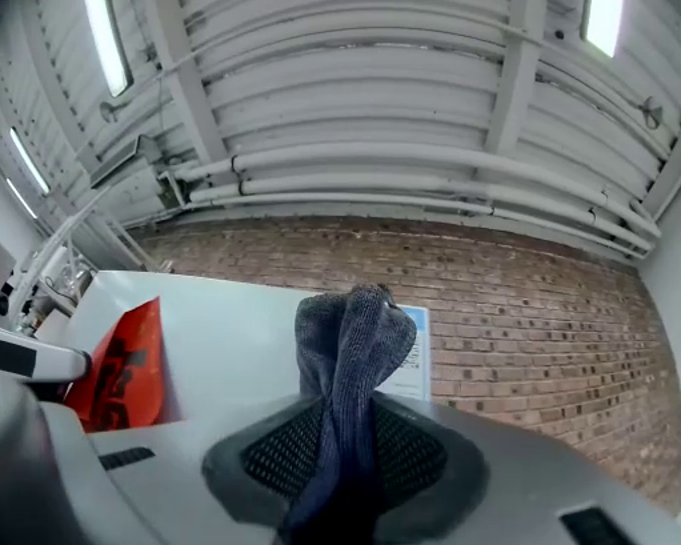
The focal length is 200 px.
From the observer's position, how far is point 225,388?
0.12m

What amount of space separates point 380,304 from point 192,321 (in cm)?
16.4

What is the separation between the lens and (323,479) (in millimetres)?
72

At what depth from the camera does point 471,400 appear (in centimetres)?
54.8

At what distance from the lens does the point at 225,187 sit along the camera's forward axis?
1.21m

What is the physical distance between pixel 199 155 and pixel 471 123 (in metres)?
1.81

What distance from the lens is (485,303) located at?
2.589 feet

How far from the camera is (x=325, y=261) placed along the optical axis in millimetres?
1044

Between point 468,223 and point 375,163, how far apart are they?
2.390ft

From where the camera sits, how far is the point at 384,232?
1.15m

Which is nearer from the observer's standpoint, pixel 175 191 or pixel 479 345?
pixel 479 345

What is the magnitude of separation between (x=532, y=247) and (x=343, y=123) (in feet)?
4.75

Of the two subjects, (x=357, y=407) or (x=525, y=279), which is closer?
(x=357, y=407)

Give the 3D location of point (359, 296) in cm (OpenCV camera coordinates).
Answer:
(1.0, 1.3, 10.8)

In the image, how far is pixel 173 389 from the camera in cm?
11.6

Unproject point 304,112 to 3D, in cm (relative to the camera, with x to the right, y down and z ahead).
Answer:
(-23.8, -104.0, 114.5)

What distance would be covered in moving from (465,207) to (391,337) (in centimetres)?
122.3

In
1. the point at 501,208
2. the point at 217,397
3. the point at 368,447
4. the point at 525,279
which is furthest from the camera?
the point at 501,208

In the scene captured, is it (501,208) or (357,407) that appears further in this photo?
(501,208)

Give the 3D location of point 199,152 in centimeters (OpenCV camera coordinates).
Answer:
(-100.3, -87.5, 119.8)

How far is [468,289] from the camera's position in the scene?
0.84 m

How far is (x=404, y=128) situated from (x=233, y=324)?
145.4cm

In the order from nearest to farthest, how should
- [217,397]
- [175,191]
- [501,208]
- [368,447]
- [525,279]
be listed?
[368,447] → [217,397] → [525,279] → [501,208] → [175,191]
